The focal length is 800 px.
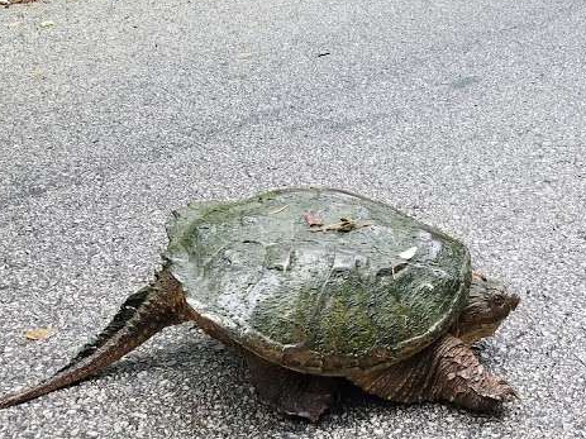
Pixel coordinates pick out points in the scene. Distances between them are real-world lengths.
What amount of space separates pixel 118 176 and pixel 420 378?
169 cm

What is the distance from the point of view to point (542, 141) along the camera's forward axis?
334cm

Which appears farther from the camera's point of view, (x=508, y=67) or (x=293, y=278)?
(x=508, y=67)

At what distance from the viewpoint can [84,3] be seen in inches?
202

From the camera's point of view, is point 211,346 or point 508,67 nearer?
point 211,346

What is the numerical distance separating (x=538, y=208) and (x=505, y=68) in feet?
4.44

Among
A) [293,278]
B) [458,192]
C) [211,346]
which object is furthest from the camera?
[458,192]

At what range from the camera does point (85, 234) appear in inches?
112

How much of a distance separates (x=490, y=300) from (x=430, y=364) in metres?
0.22

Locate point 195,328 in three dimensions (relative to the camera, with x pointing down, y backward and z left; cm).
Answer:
(32, -238, 29)

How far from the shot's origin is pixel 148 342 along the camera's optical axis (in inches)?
92.1

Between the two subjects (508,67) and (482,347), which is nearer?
(482,347)

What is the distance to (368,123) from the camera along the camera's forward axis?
3559mm

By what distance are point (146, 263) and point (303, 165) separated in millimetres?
840

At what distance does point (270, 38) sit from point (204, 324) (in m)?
2.88

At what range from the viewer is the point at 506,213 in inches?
113

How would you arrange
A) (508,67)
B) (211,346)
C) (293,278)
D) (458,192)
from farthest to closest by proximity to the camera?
(508,67), (458,192), (211,346), (293,278)

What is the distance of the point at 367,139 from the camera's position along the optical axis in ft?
11.2

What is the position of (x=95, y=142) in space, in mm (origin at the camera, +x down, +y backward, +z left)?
(-332, -3494, 847)

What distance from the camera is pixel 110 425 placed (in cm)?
202

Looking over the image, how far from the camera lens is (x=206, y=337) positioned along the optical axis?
233 centimetres

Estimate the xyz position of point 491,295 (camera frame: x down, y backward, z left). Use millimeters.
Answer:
(193, -2006, -506)

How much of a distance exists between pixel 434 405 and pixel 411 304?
0.31 meters
